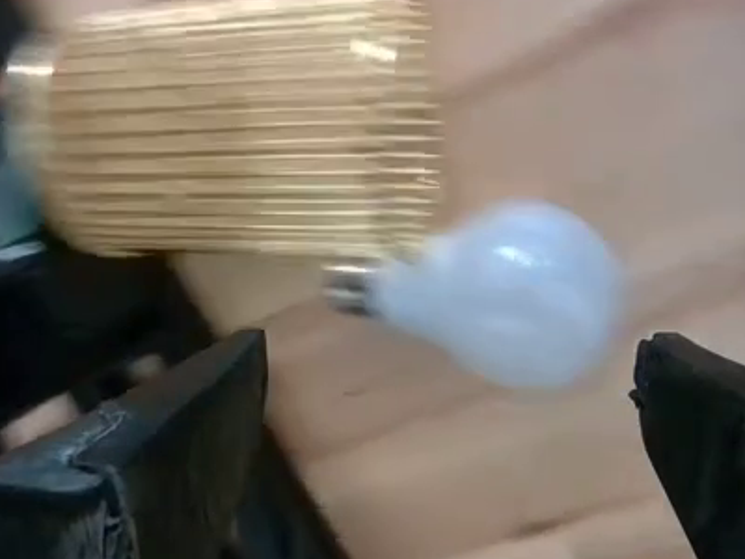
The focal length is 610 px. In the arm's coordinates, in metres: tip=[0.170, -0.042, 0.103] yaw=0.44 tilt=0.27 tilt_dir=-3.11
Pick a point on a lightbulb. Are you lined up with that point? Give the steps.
Lightbulb: pixel (507, 293)
Spot straight below the gripper: (504, 239)
Gap right in the picture ≈ 0.002 m
Gap up in the picture ≈ -0.019 m
Picture right, in the arm's axes = (cos(yaw), sin(yaw)) = (cos(0.44), sin(0.44)) = (0.905, 0.426)
Picture up, in the arm's axes = (-sin(yaw), cos(yaw)) = (-0.426, 0.905)
Move = gap right * picture right + gap up * picture up = 0.002 * (0.905, 0.426) + (-0.019) * (-0.426, 0.905) = (0.010, -0.016) m
New position = tip + move = (0.170, -0.042) + (0.010, -0.016) = (0.180, -0.058) m
Distance to move = sqrt(0.010^2 + (-0.016)^2) = 0.019 m
Lined up (within 0.02 m)? 0.019 < 0.02, so yes
